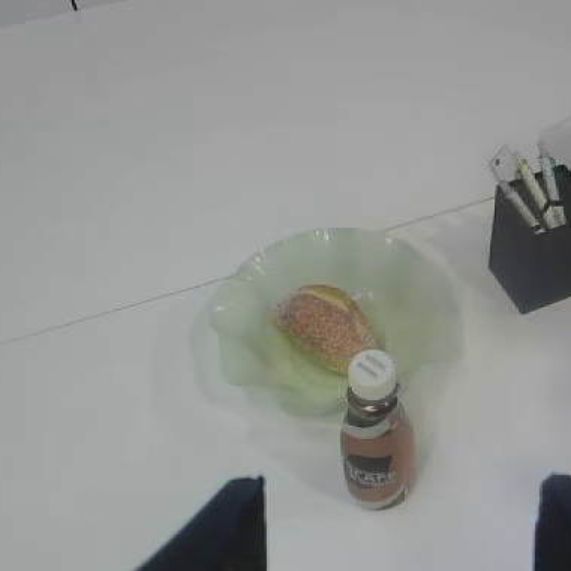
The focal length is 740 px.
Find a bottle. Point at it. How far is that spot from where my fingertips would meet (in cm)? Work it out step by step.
Where the fingertips would meet: at (400, 530), depth ≈ 12.0 cm
Bottle: at (376, 427), depth ≈ 51.3 cm
Forward = object depth - fingertip depth = 51.3 - 12.0 = 39.3 cm
Right of the fingertips ≈ -0.9 cm
Down from the fingertips ≈ 3.2 cm
Total distance = sqrt(forward^2 + right^2 + down^2) = sqrt(39.3^2 + (-0.9)^2 + 3.2^2) = 39.4 cm
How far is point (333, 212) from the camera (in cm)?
82.0
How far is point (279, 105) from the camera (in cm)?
93.7
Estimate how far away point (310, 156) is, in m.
0.876
